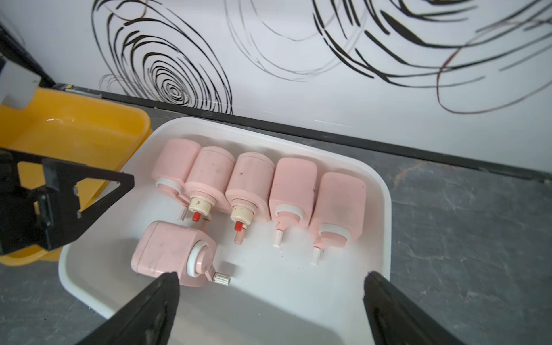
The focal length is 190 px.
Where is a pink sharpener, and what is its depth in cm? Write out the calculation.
Pixel: (338, 216)
Endpoints: (312, 217), (363, 223)
Size in the image = √((363 - 312)² + (223 - 217)²) = 51 px
Physical size ≈ 5.5 cm
Distance = focal length · physical size / size in the image = 190 · 5.5 / 51 = 20.5 cm
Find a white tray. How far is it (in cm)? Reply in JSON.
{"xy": [286, 301], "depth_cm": 24.2}
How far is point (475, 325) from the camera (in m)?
0.22
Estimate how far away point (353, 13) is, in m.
0.25
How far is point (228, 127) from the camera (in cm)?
30.1
